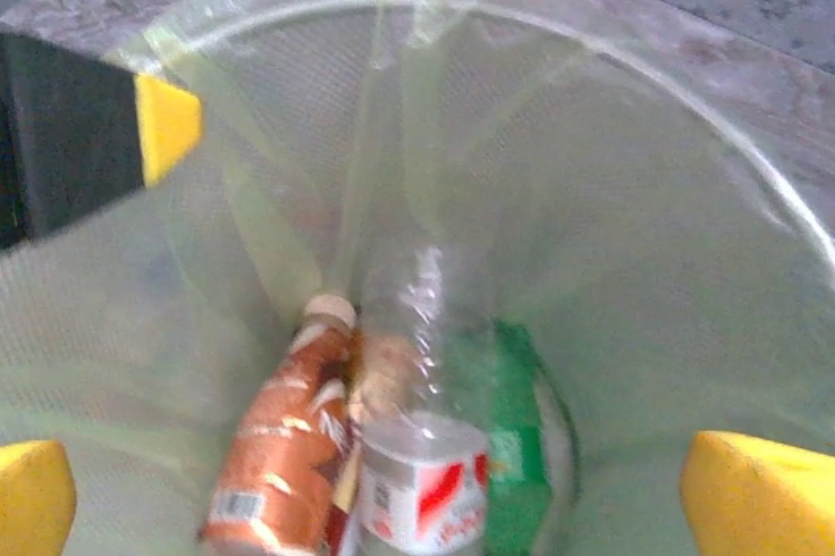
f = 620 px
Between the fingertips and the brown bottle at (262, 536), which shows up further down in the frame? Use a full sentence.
In the frame, the brown bottle at (262, 536) appears further down.

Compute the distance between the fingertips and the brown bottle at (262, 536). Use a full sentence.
The gap from the gripper tips to the brown bottle at (262, 536) is around 8.4 in.

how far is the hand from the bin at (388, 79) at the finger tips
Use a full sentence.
The bin at (388, 79) sits 6.9 in from the gripper's fingertips.

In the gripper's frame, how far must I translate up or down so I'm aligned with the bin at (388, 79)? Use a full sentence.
The up/down offset of the bin at (388, 79) from the tool axis, in the gripper frame, is 0.9 in up.

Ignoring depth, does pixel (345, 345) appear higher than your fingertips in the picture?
Yes.

